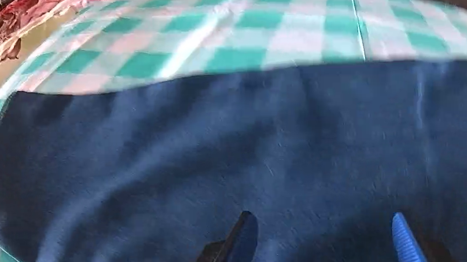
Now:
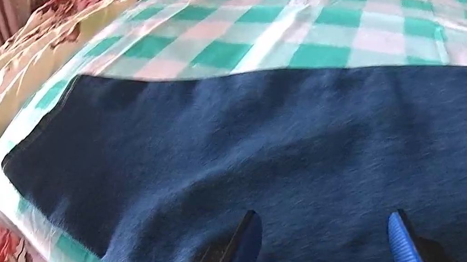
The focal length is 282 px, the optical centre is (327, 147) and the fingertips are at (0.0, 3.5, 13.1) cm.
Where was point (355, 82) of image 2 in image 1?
[264, 82]
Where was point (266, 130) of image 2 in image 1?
[174, 136]
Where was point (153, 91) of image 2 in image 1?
[78, 104]
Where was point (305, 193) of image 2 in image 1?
[209, 196]
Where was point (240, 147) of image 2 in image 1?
[150, 154]
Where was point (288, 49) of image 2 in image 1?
[206, 55]
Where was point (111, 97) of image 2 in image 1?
[42, 113]
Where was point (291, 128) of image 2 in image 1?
[197, 132]
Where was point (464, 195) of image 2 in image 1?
[374, 186]
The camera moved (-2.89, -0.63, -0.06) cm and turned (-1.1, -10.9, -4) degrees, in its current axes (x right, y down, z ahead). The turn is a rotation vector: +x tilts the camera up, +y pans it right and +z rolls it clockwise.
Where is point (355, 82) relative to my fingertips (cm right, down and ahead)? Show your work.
Match in image 1: (264, 82)
Lens distortion: too large to triangulate
Estimated depth ≈ 23.2 cm
Right of the camera = (x − centre x) × depth ÷ focal length = (355 − 327) × 23.2 ÷ 282 = 2.3 cm
Down from the camera = (y − centre y) × depth ÷ focal length = (82 − 147) × 23.2 ÷ 282 = -5.3 cm
From the fingertips = (right, down, depth) − fingertips = (2.3, -5.3, 23.2) − (0.0, 3.5, 13.1) = (2.3, -8.8, 10.1) cm
Between the fingers? no
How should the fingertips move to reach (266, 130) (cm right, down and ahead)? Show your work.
Match in image 1: (174, 136)
Lens distortion: too large to triangulate
Estimated depth ≈ 19.8 cm
Right of the camera = (x − centre x) × depth ÷ focal length = (266 − 327) × 19.8 ÷ 282 = -4.3 cm
Down from the camera = (y − centre y) × depth ÷ focal length = (130 − 147) × 19.8 ÷ 282 = -1.2 cm
From the fingertips = (right, down, depth) − fingertips = (-4.3, -1.2, 19.8) − (0.0, 3.5, 13.1) = (-4.3, -4.7, 6.7) cm
Between the fingers? no
